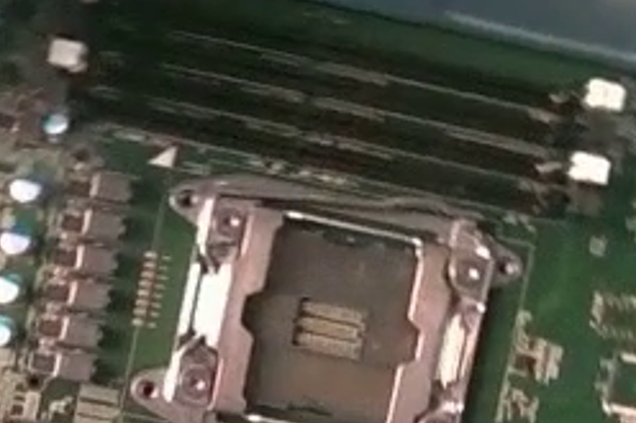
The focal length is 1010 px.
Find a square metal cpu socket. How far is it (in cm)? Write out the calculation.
Location: (329, 319)
Opposite edges: (186, 299), (476, 353)
Apparent span = sqrt((476 - 186)^2 + (353 - 299)^2) = 295 px
Physical span: about 8.4 cm
Depth = focal length * physical span / apparent span = 1010 * 8.4 / 295 = 28.8 cm
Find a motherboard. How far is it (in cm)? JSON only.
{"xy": [267, 339], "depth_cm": 29.0}
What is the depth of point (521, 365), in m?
0.294
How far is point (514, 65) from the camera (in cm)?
29.1
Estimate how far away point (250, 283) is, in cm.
28.5
